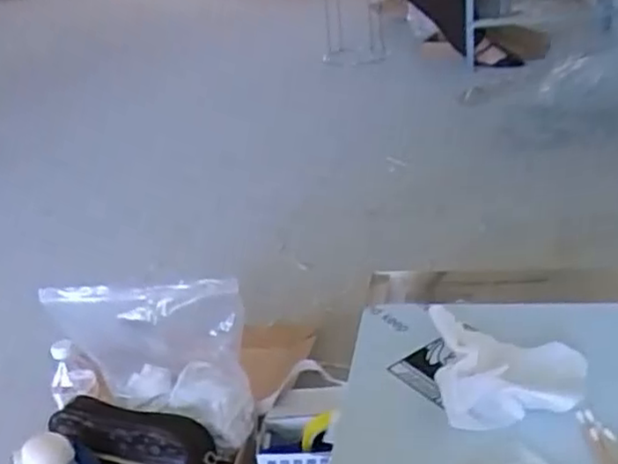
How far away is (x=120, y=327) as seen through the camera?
1025 mm

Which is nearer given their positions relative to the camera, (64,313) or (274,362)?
(64,313)

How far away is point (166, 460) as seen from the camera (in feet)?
3.170

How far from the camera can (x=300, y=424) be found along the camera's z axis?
3.381ft

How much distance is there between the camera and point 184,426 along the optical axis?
994mm

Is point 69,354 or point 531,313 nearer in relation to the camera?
point 531,313

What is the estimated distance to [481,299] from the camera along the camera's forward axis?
2.071 feet

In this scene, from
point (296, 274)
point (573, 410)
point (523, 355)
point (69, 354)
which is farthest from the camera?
point (296, 274)

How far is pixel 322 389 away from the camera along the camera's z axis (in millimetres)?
1136

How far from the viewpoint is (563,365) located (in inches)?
20.30

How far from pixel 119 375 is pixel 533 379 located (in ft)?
2.421

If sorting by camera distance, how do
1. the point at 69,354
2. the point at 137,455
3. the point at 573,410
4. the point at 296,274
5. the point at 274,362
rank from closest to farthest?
the point at 573,410, the point at 137,455, the point at 69,354, the point at 274,362, the point at 296,274

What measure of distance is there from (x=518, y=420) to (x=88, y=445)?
71.9cm

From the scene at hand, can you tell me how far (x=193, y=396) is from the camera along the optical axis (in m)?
1.037

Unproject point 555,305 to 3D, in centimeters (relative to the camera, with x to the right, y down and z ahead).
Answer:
(22.2, 6.7, 60.1)

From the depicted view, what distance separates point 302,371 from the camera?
114.7 cm

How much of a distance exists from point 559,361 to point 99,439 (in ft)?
2.335

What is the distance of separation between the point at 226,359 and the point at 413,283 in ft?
1.397

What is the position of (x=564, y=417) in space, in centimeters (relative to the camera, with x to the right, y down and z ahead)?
(18.1, 13.2, 46.9)

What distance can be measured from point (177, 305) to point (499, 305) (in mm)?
497

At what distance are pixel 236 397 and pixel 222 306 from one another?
0.541 ft

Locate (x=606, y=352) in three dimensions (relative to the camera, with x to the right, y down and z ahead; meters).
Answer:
(0.243, 0.099, 0.541)

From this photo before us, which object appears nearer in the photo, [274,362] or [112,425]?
[112,425]
